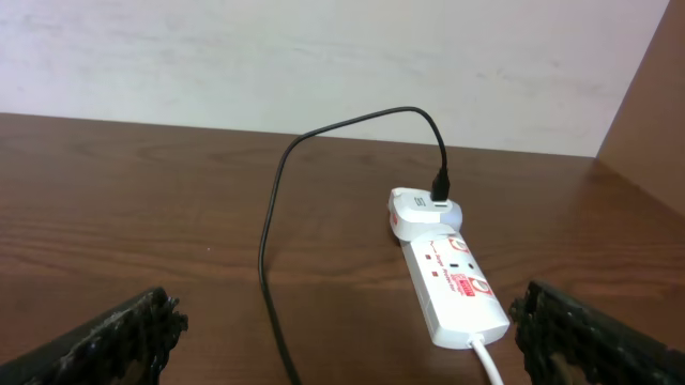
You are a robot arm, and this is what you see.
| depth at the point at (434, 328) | 28.0 cm. |
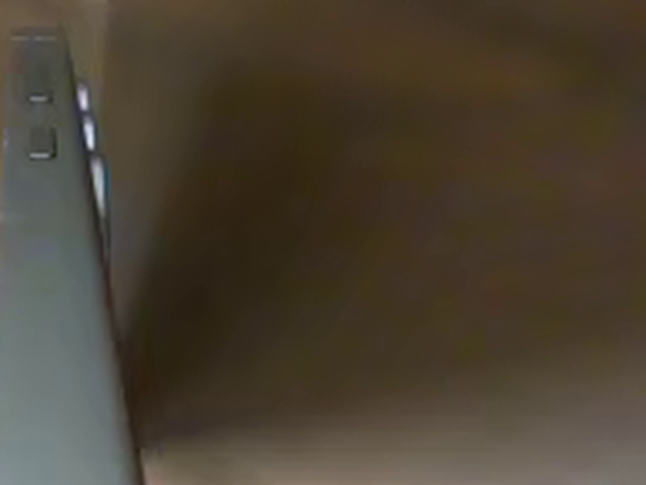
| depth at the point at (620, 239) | 13.4 cm. |
